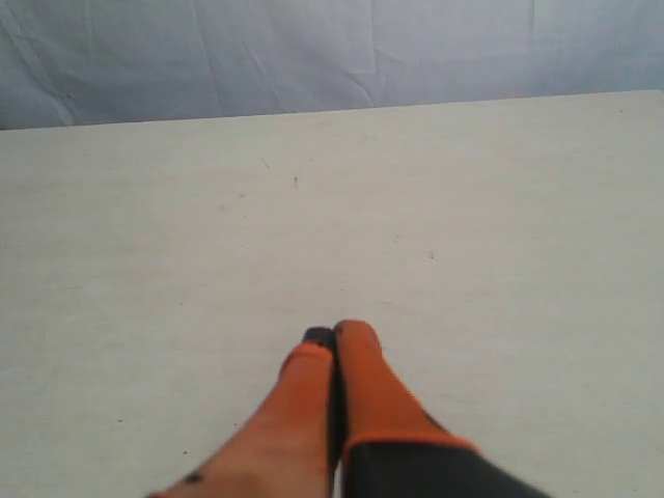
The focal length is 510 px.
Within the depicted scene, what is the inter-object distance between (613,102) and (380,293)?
387 millimetres

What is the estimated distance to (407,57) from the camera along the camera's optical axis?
63.3 cm

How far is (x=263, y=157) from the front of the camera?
556 millimetres

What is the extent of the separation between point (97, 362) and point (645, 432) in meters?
0.332

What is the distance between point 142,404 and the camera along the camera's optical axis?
1.044 ft

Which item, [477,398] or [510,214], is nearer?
[477,398]

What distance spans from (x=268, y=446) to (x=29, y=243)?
0.477 metres

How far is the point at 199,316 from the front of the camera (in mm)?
373

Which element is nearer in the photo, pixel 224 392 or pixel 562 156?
pixel 224 392

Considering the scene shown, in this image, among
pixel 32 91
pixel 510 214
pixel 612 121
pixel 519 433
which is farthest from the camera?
pixel 32 91

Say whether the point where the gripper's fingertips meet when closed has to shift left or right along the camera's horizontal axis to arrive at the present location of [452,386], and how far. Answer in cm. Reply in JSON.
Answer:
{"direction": "right", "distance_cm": 7.0}

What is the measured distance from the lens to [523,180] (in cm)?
46.7

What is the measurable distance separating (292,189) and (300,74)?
232 mm

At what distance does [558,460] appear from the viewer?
262 mm

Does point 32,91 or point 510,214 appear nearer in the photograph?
point 510,214

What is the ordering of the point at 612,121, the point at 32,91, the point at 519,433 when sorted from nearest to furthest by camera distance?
the point at 519,433, the point at 612,121, the point at 32,91

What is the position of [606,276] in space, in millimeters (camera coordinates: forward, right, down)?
(360, 192, 34)

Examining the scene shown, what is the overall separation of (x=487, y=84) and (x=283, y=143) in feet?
0.894

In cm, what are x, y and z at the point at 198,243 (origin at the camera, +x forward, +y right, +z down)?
(44.4, -11.5, 1.3)

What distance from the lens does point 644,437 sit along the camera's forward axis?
10.47 inches

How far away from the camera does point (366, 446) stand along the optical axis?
0.071m

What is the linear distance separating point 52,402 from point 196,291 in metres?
0.117

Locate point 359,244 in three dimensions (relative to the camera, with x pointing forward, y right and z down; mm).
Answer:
(419, 24, 13)

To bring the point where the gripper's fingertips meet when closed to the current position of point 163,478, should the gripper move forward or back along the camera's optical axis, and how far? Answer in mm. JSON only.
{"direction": "forward", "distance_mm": 158}

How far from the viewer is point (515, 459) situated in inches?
10.43

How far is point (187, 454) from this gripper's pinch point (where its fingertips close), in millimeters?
208

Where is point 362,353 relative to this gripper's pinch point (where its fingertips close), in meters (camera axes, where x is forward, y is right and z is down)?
(-0.018, 0.005, -0.009)
